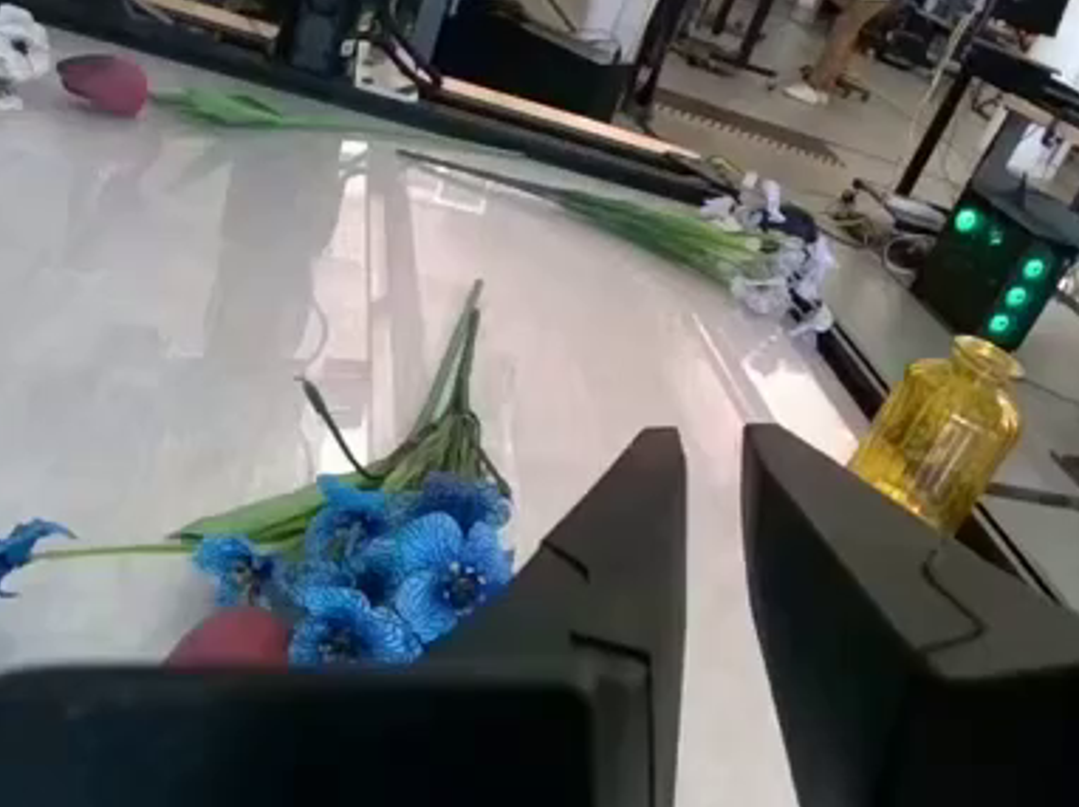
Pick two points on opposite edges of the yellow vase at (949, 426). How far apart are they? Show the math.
True span ≈ 6.1 cm
Opposite edges: (893, 389), (1002, 461)
Span in the image = √((1002 − 893)² + (461 − 389)²) = 131 px
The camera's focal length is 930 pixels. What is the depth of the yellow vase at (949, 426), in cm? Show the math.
Distance from the camera = focal length × true span ÷ span in the image = 930 × 6.1 ÷ 131 = 43.3 cm
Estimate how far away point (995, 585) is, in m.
0.07
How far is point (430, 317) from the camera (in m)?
0.49
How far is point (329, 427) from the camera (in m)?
0.38
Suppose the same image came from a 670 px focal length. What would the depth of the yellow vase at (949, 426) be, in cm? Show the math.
Distance from the camera = focal length × true span ÷ span in the image = 670 × 6.1 ÷ 131 = 31.2 cm
